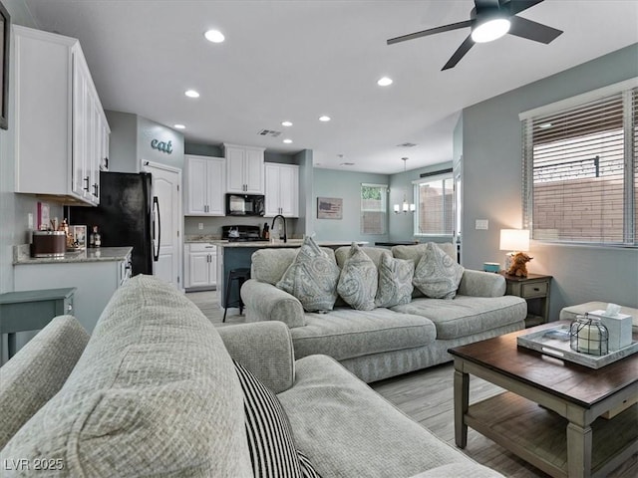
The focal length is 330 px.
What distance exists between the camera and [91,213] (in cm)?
364

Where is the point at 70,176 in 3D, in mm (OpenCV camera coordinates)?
(-1804, -452, 2424)

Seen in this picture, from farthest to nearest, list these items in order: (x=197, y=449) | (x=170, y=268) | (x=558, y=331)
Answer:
(x=170, y=268), (x=558, y=331), (x=197, y=449)

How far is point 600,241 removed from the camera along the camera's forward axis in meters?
3.13

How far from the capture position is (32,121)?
90.7 inches

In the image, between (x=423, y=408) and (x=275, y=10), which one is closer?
(x=423, y=408)

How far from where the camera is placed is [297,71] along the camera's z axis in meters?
3.43

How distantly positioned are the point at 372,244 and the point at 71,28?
24.8 feet

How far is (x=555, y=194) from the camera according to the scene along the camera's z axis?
350cm

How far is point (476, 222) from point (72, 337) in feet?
14.5

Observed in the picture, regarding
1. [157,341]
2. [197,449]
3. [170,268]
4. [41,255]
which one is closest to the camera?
[197,449]

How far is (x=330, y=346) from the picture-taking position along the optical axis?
6.97 feet

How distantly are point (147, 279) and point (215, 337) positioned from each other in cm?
42

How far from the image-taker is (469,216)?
4449mm

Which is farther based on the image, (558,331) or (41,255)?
(41,255)

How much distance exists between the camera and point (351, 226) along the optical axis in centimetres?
897

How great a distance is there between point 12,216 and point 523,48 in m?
4.24

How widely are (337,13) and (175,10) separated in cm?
121

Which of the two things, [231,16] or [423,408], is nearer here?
[423,408]

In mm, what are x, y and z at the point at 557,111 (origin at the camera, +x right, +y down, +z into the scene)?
(2468, -1324, 3455)

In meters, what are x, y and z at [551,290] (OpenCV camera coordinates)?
(2.45, 0.54, 3.52)

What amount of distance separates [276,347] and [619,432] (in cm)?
171

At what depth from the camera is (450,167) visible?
7.62 metres
